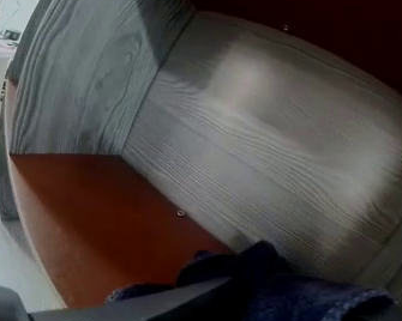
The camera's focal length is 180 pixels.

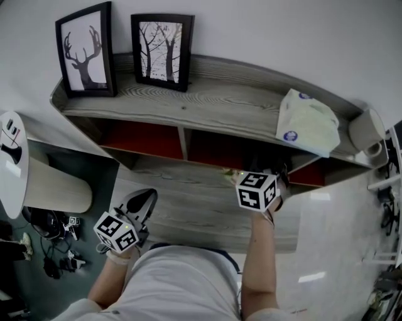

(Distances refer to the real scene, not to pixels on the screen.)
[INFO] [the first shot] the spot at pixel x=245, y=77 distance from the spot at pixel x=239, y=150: 70mm
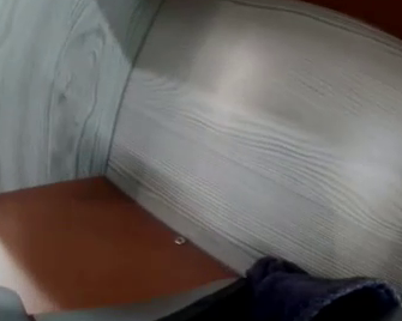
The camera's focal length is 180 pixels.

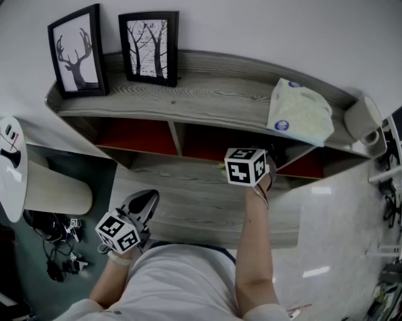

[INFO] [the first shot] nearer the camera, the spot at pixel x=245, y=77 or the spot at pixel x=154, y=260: The spot at pixel x=154, y=260
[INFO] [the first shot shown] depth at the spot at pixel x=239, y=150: 163mm
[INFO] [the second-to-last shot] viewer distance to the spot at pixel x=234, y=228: 126mm
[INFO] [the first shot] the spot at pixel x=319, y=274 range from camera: 115mm
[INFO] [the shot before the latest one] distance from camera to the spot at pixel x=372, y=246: 70mm
